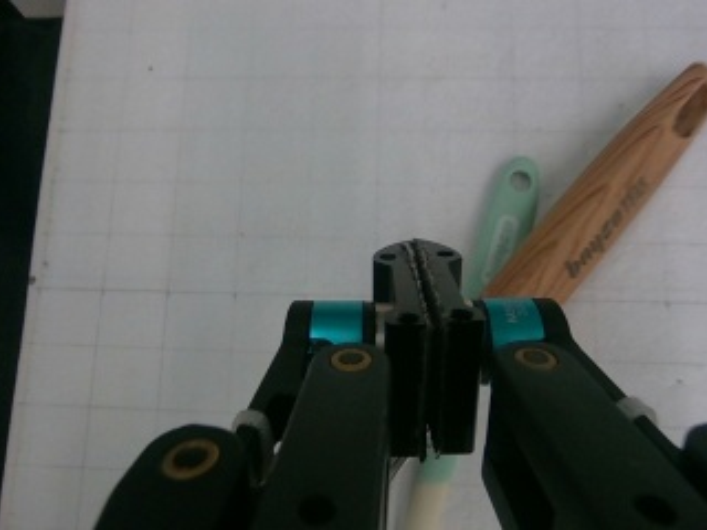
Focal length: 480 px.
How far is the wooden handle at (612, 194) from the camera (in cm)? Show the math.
Real size: about 1.9 cm
Edges: (583, 170), (634, 212)
Size in the image = sqrt((634 - 583)^2 + (212 - 170)^2) = 66 px
Distance = focal length * real size / size in the image = 480 * 1.9 / 66 = 13.8 cm
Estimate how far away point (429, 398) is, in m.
0.082
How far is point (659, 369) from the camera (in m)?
0.152
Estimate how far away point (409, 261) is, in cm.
9.8
